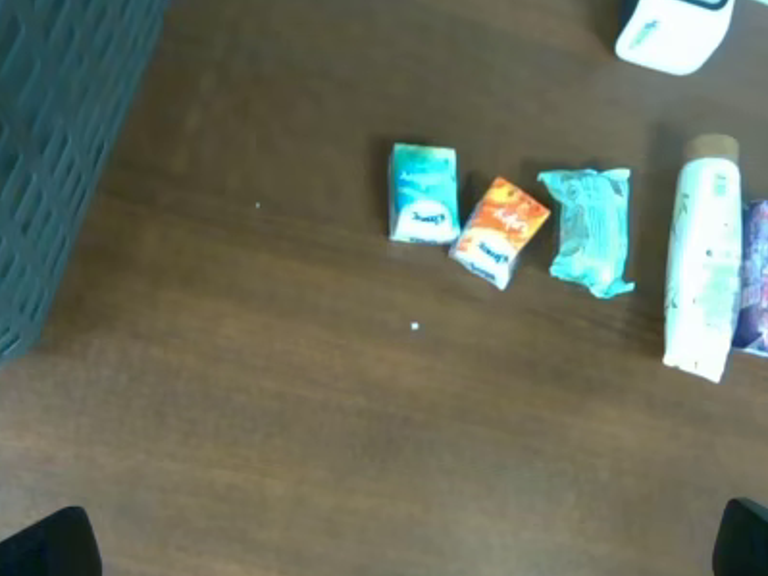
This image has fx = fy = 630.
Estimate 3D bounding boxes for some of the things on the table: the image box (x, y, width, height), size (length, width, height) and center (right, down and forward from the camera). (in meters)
teal wrapped packet: [389, 143, 71, 102], [0.075, 0.050, 0.032], [0.029, -0.070, 0.496] m
orange small packet: [450, 177, 100, 112], [0.076, 0.051, 0.032], [0.089, -0.042, 0.498] m
white tube: [664, 135, 77, 248], [0.207, 0.057, 0.048], [0.264, -0.030, 0.519] m

